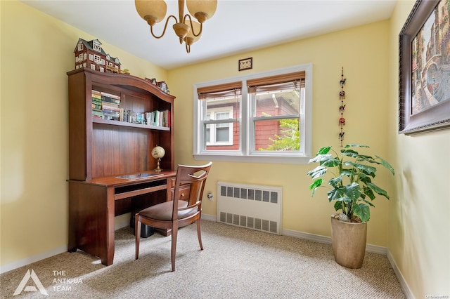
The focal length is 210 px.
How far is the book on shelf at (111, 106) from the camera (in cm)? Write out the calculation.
Opposite edges: (101, 105), (119, 107)
Real span: about 20.6 cm
Span in the image = sqrt((119 - 101)^2 + (107 - 105)^2) = 18 px
Depth = focal length * real span / span in the image = 210 * 20.6 / 18 = 240.3 cm
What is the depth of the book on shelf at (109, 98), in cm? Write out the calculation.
Opposite edges: (101, 96), (120, 100)
Real span: about 23.4 cm
Span in the image = sqrt((120 - 101)^2 + (100 - 96)^2) = 19 px
Depth = focal length * real span / span in the image = 210 * 23.4 / 19 = 258.6 cm
